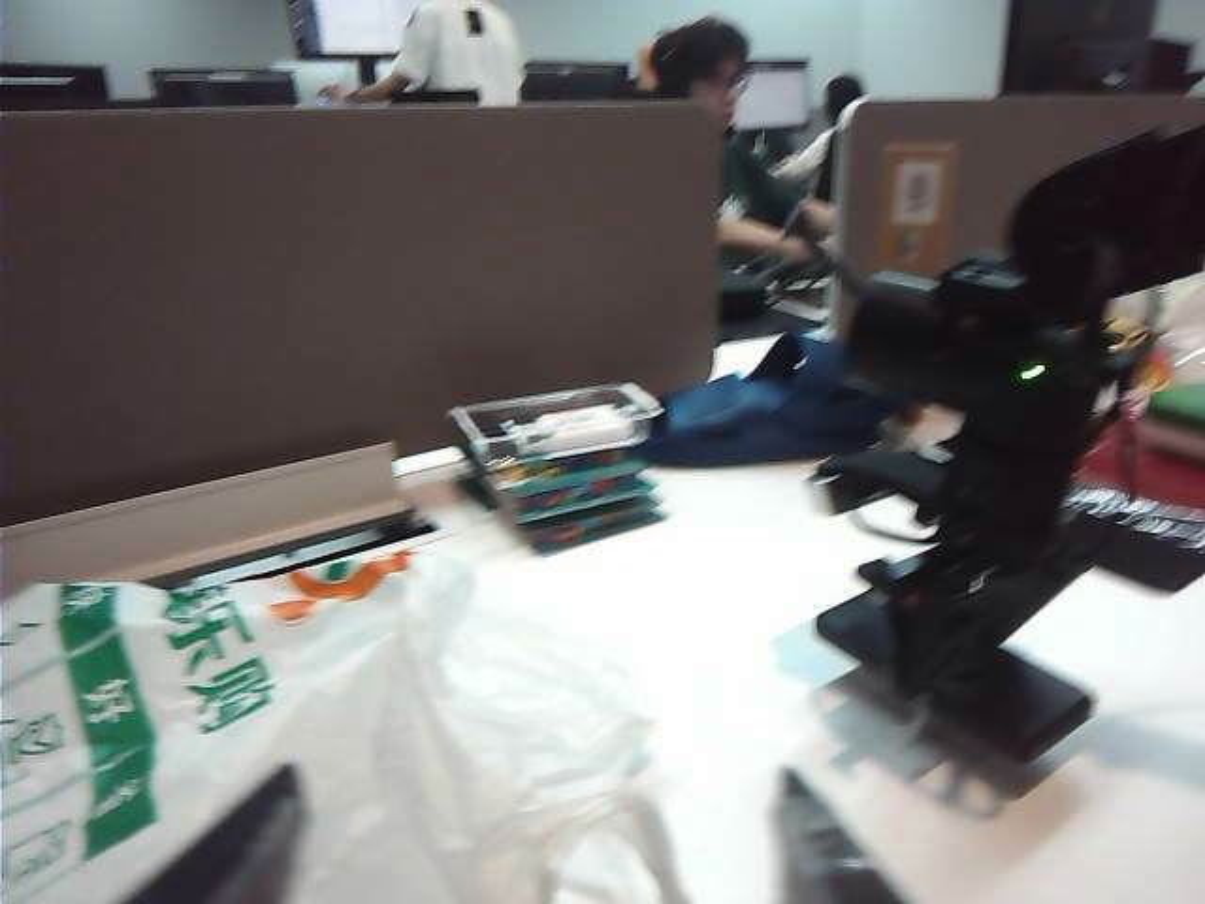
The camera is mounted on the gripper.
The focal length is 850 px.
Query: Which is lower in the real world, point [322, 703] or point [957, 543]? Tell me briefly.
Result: Point [957, 543] is lower.
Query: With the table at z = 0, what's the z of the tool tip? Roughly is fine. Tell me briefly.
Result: The drop is 26 cm.
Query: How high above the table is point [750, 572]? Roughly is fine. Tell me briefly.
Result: Its height is 0 cm.
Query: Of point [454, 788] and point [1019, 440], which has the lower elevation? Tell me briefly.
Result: It's point [454, 788].
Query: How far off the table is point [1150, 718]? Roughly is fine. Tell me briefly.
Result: It's 0 cm up.
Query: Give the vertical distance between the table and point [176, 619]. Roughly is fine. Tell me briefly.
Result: It's 16 cm up.
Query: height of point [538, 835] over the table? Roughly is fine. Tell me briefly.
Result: Its height is 14 cm.
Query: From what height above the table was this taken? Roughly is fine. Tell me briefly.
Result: The camera is at 34 cm.
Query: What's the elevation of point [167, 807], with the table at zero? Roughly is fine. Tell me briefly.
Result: Its height is 14 cm.
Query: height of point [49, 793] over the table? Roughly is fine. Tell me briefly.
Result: Its height is 13 cm.
